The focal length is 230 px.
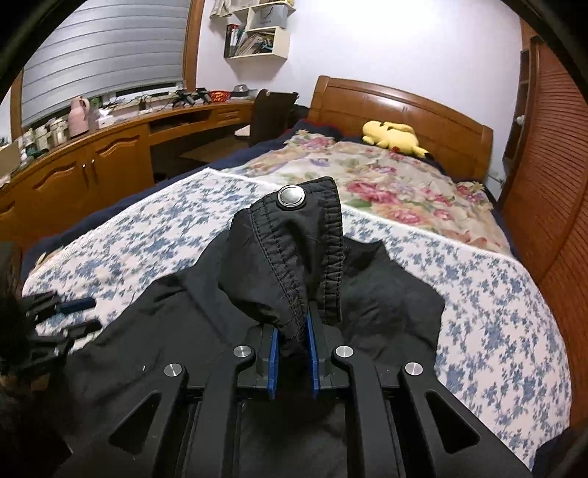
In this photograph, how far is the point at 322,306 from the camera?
117 millimetres

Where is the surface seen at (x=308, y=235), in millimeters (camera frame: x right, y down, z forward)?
(7, -7, 101)

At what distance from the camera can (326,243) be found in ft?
0.351

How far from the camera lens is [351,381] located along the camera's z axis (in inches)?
2.46

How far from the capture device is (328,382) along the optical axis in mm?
66

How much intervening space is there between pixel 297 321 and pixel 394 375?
0.049 meters

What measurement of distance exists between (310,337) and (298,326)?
0.47 inches

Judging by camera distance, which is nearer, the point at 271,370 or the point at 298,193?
the point at 271,370

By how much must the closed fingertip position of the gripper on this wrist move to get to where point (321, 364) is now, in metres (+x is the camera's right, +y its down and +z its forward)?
(0.009, 0.003, -0.057)

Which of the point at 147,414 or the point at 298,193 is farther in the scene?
the point at 298,193

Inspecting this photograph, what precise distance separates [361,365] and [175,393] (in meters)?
0.062

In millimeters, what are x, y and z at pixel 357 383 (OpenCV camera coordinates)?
(20, 41, 60)

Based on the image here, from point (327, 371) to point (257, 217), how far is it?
71 mm

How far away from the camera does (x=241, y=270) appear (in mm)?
100

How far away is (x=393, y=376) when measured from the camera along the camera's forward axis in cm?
6.7

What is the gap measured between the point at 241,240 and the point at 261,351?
49mm

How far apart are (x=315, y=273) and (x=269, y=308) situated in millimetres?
28

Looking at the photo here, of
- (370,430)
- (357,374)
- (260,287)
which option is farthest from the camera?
(260,287)

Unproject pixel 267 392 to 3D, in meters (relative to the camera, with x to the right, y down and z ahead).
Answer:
(-0.009, 0.047, 0.064)

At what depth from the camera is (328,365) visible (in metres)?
0.073

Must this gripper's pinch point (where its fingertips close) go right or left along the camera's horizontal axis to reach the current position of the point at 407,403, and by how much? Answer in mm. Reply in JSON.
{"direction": "right", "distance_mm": 34}

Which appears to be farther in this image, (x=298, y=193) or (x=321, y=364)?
(x=298, y=193)

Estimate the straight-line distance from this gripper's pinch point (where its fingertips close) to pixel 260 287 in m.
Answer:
0.041

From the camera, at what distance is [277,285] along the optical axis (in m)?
0.099

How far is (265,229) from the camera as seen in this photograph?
101mm

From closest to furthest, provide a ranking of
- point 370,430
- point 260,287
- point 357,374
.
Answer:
1. point 370,430
2. point 357,374
3. point 260,287
